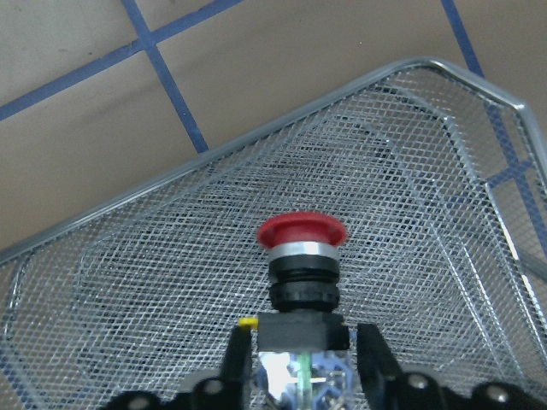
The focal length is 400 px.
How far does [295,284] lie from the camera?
0.156 meters

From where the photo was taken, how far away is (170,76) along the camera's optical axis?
32.5cm

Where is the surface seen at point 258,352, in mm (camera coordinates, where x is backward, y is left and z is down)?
(-141, 6, 52)

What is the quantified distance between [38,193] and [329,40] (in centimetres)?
27.3

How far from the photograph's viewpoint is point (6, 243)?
1.091ft

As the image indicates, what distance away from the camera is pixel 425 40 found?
333 millimetres

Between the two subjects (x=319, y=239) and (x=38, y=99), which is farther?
(x=38, y=99)

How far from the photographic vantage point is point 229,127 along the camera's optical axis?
1.088ft

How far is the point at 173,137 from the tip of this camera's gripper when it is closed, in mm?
226

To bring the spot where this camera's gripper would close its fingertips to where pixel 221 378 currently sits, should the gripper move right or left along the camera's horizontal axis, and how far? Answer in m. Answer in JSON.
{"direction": "left", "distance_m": 0.027}

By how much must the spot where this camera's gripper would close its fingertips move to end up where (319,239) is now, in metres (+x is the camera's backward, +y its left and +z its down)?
(-0.009, -0.007, -0.043)

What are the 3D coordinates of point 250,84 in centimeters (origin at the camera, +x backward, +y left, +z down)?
(-32.9, 2.0, -10.0)

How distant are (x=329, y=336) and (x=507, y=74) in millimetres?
311

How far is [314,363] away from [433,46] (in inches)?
11.70

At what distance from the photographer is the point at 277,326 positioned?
14.3 cm

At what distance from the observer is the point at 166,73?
32.4cm

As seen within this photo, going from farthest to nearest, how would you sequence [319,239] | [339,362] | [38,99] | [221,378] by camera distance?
1. [38,99]
2. [319,239]
3. [339,362]
4. [221,378]

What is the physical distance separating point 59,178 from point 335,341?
0.282m

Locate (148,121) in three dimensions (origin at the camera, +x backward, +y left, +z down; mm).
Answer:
(-328, 105, -69)

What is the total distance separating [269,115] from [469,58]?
0.177 metres

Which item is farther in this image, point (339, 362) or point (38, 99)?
point (38, 99)

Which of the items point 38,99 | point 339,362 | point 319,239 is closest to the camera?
point 339,362

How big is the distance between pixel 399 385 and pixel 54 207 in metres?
0.313

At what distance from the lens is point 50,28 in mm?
315

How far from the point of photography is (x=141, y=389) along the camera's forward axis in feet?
1.024

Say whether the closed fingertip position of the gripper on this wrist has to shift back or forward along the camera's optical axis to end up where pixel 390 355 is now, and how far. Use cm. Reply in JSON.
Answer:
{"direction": "back", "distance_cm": 3.2}

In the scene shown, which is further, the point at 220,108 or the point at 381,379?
the point at 220,108
